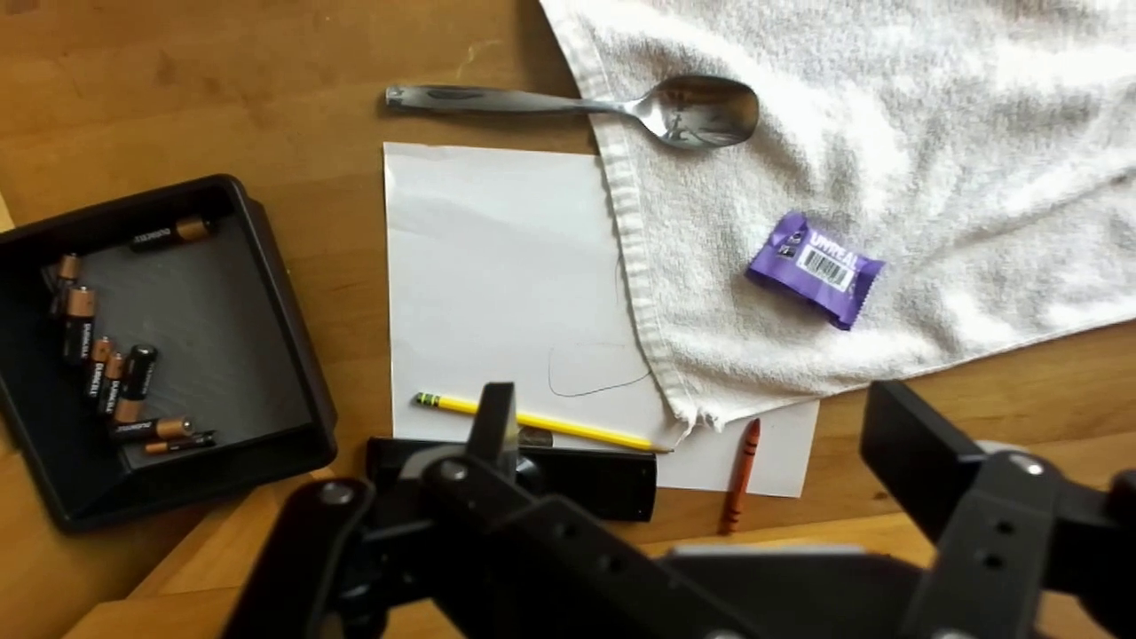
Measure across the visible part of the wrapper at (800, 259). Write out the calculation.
Actual size ~ 6.7 cm
Opposite edges: (766, 238), (865, 298)
Size in the image = sqrt((865 - 766)**2 + (298 - 238)**2) = 116 px
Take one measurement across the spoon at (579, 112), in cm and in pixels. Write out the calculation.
Actual size ~ 18.1 cm
Opposite edges: (434, 112), (760, 112)
Size in the image = 760 - 434 = 326 px
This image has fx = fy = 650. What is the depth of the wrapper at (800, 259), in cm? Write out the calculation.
Depth = focal length * actual size / size in the image = 650 * 6.7 / 116 = 37.5 cm
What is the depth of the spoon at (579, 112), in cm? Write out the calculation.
Depth = focal length * actual size / size in the image = 650 * 18.1 / 326 = 36.1 cm
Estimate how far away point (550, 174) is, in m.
0.38
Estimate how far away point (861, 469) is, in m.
0.44
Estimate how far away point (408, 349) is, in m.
0.42
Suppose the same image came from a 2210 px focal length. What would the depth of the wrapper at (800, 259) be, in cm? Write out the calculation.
Depth = focal length * actual size / size in the image = 2210 * 6.7 / 116 = 127.6 cm
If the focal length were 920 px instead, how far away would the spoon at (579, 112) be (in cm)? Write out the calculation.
Depth = focal length * actual size / size in the image = 920 * 18.1 / 326 = 51.1 cm
